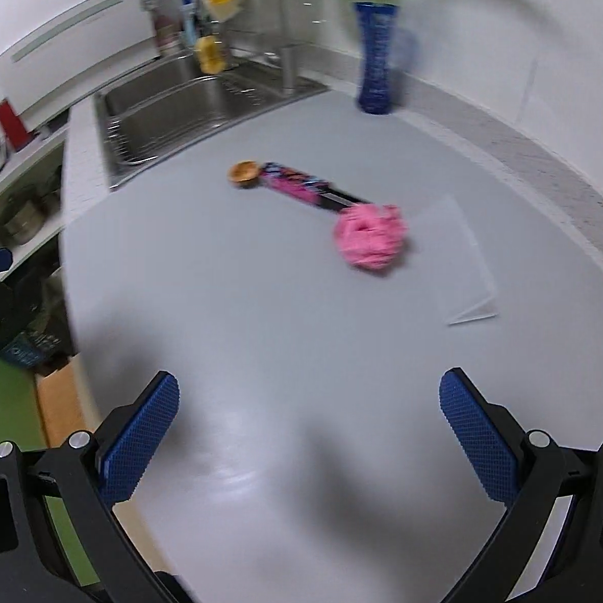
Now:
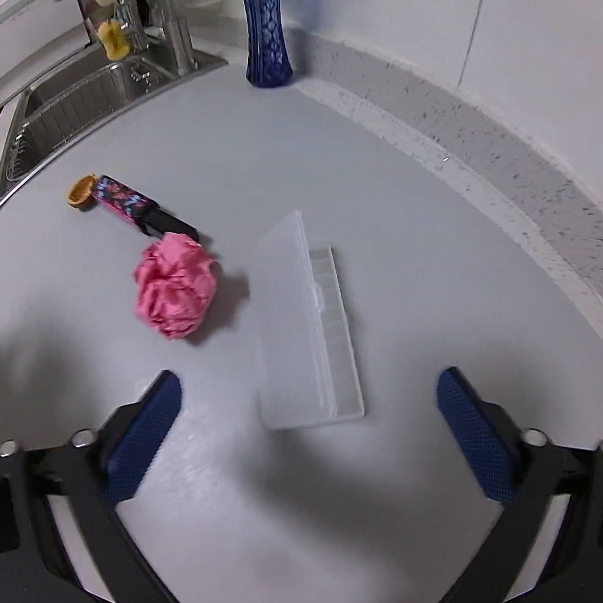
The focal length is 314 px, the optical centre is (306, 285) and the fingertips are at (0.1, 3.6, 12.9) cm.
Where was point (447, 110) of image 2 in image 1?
[509, 140]
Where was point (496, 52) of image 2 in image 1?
[542, 101]
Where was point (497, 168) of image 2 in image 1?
[542, 179]
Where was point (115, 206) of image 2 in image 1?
[291, 184]
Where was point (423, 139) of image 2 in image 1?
[493, 159]
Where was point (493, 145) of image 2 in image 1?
[539, 164]
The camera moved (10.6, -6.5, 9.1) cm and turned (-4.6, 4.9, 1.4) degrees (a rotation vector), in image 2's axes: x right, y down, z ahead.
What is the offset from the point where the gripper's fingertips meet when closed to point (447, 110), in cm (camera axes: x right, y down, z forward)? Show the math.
Match in image 1: (509, 140)
Lens distortion: too large to triangulate
Estimated depth ≈ 22.2 cm
Right of the camera ≈ 12.2 cm
Down from the camera ≈ -15.1 cm
From the fingertips = (right, down, depth) - fingertips = (12.2, -15.1, 22.2) - (0.1, 3.6, 12.9) = (12.1, -18.7, 9.3) cm
Would closing now pinch that exact spot? no
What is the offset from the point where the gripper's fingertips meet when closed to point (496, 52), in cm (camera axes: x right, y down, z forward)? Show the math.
Match in image 1: (542, 101)
Lens distortion: too large to triangulate
Estimated depth ≈ 15.3 cm
Right of the camera ≈ 14.2 cm
Down from the camera ≈ -17.5 cm
From the fingertips = (right, down, depth) - fingertips = (14.2, -17.5, 15.3) - (0.1, 3.6, 12.9) = (14.1, -21.1, 2.4) cm
Would closing now pinch that exact spot? no
